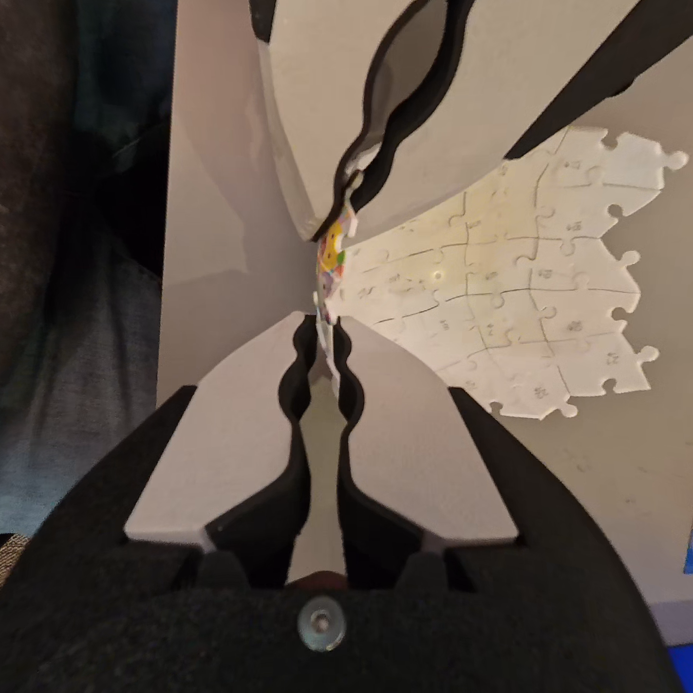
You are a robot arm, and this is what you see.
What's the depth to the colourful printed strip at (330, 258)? 12 centimetres
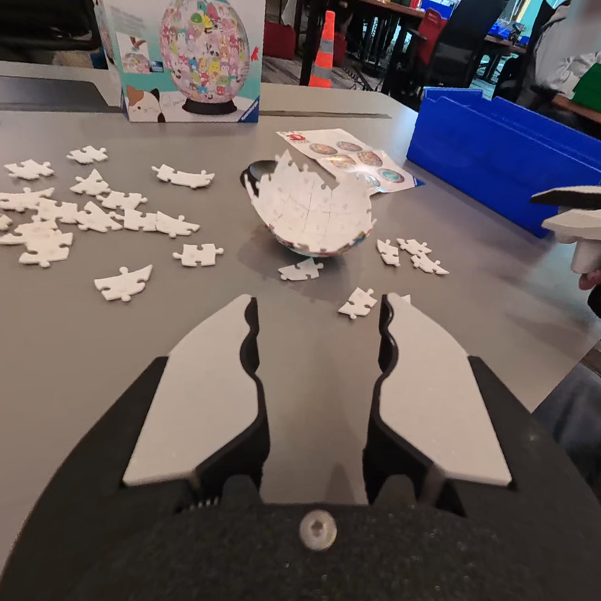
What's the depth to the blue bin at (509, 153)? 42 centimetres
